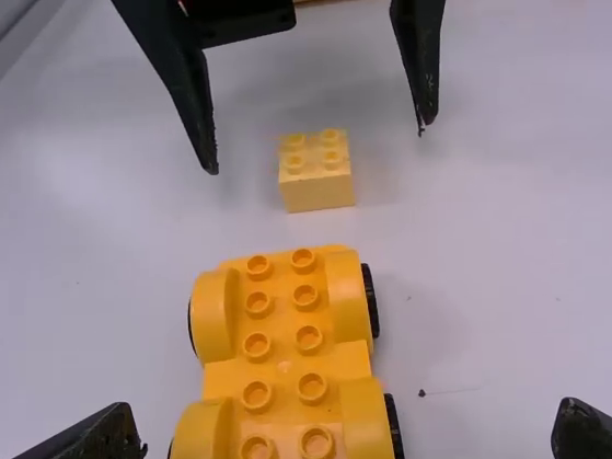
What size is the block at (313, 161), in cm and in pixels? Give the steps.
Real span ≈ 3.6 cm
Edges: (310, 136), (319, 208)
Apparent span = √((319 − 310)² + (208 − 136)²) = 73 px
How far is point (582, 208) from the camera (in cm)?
18.5
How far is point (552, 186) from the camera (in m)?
0.195
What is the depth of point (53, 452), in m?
0.070
